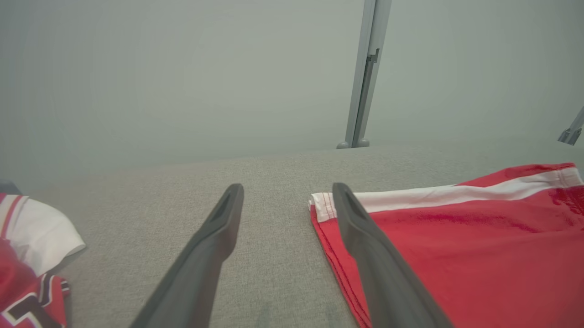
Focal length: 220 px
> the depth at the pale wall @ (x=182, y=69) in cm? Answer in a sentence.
The pale wall @ (x=182, y=69) has a depth from the camera of 50.9 centimeters.
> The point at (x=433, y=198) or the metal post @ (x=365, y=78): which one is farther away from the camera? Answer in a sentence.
Of the point at (x=433, y=198) and the metal post @ (x=365, y=78), the more distant from the viewpoint is the metal post @ (x=365, y=78).
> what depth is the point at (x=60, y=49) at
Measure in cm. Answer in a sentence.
Looking through the camera, the point at (x=60, y=49) is about 43.3 centimeters away.
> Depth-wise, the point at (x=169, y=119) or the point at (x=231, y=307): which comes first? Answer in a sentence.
For the point at (x=169, y=119) versus the point at (x=231, y=307), closer to the camera is the point at (x=231, y=307).
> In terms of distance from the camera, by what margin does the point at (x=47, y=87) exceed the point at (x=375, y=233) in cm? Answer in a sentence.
Taking the point at (x=375, y=233) as the reference, the point at (x=47, y=87) is farther away by 38.4 centimeters.
